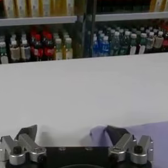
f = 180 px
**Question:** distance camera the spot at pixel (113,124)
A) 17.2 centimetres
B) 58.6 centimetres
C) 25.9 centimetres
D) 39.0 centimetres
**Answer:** C) 25.9 centimetres

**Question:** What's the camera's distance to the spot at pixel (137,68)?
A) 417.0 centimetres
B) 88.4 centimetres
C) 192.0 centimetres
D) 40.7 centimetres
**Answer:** D) 40.7 centimetres

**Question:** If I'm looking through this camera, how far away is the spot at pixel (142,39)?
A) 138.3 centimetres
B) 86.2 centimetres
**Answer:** A) 138.3 centimetres

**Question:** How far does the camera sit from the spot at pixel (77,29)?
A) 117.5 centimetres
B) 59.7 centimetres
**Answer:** A) 117.5 centimetres

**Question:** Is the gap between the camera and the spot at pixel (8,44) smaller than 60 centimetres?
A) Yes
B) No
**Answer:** B) No

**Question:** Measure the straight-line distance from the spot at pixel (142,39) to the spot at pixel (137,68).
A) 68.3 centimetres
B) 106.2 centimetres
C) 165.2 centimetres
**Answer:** B) 106.2 centimetres

